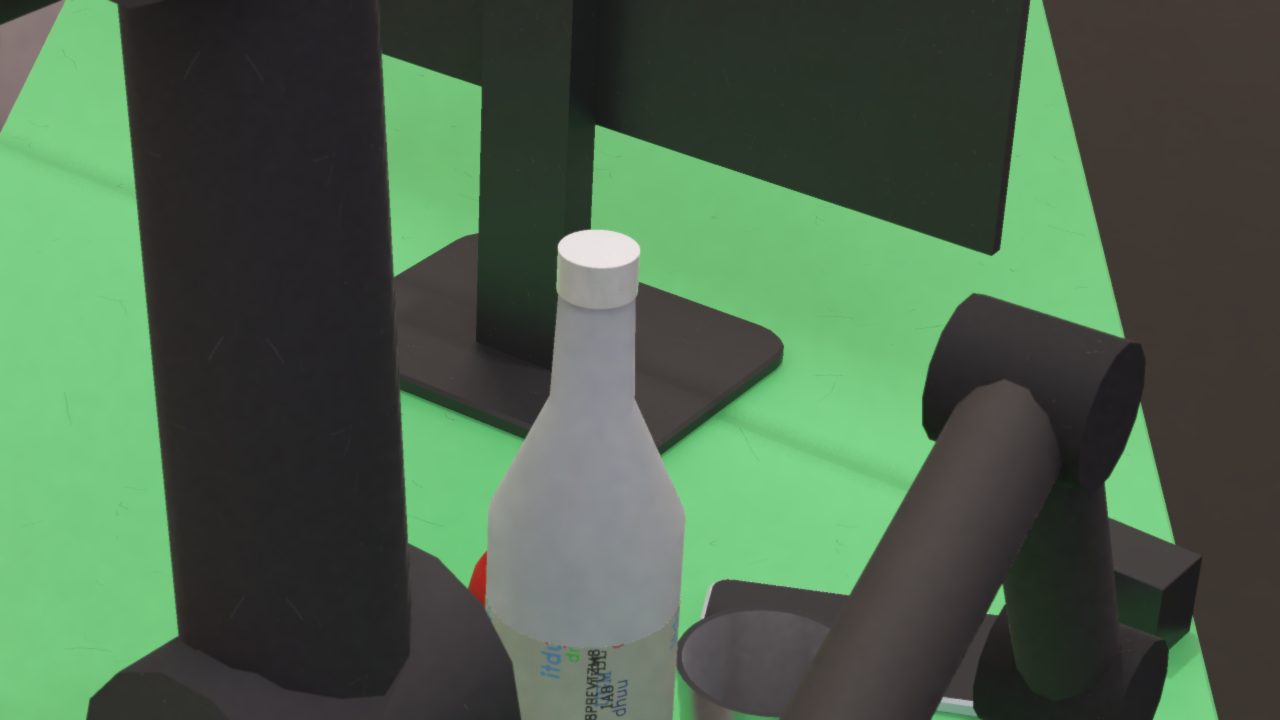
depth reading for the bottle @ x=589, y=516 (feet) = 3.6
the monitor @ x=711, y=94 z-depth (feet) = 4.9
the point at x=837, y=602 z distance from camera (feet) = 4.6
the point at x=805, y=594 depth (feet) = 4.6
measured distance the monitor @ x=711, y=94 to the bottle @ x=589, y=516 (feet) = 1.4
